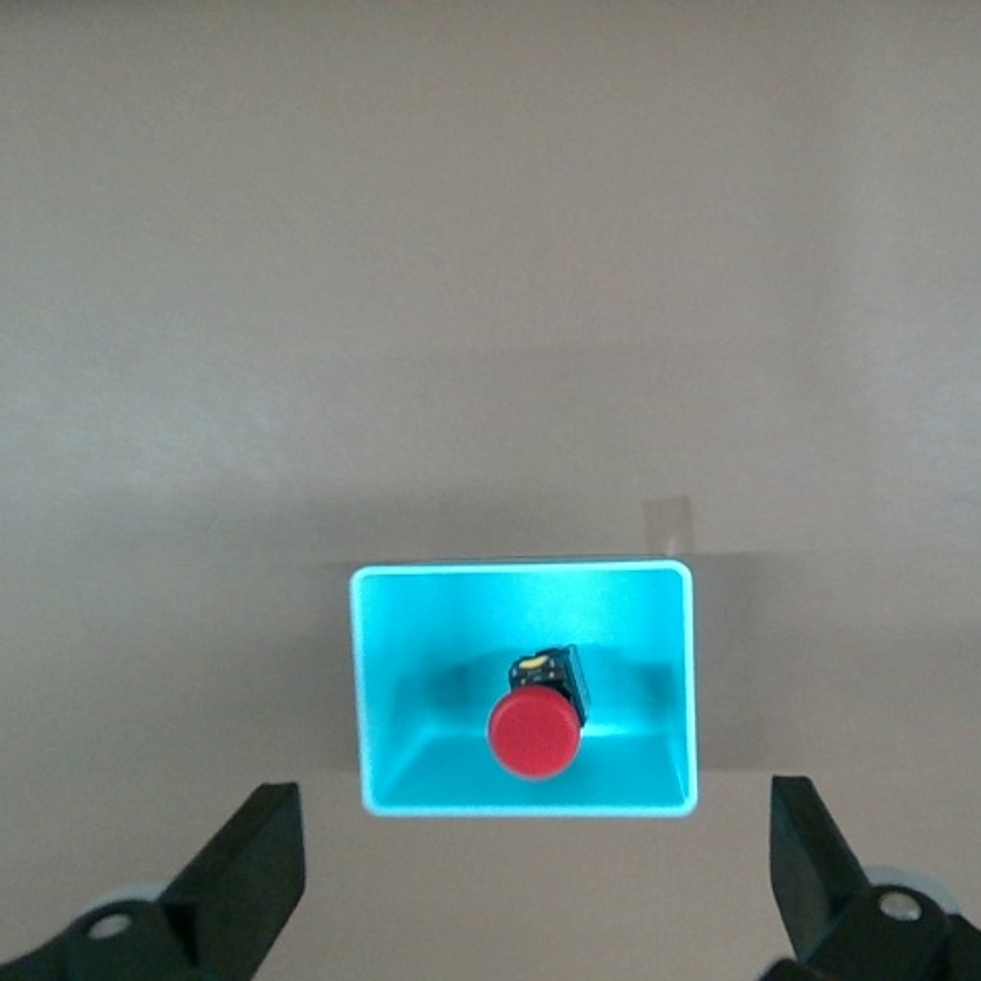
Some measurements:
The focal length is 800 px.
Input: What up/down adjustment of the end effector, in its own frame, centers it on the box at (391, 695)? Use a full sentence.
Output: The up/down move of the end effector in its own frame that lines it up with the box at (391, 695) is 46 mm down.
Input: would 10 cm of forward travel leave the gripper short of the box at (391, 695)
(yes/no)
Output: yes
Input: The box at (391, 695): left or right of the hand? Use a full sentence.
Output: To reach the box at (391, 695), the hand has to go left.
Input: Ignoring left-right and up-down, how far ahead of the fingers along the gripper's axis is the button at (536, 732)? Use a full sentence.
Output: Measured along the approach axis, the fingertips are short of the button at (536, 732) by 159 mm.
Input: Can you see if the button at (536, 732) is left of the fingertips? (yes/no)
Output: yes
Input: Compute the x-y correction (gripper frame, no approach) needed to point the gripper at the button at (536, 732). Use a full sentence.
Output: The in-plane displacement from the gripper axis to the button at (536, 732) amounts to 12 mm to the left and 48 mm down.
